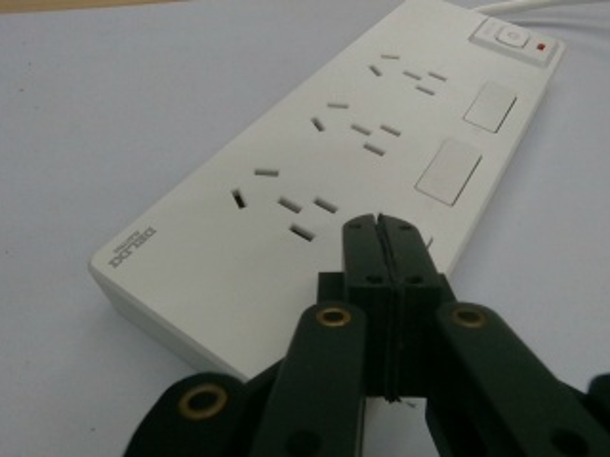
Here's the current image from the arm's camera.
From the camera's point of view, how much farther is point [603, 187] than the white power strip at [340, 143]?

About 0.9 inches.

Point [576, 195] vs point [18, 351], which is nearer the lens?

Point [18, 351].

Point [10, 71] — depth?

About 8.2 inches.

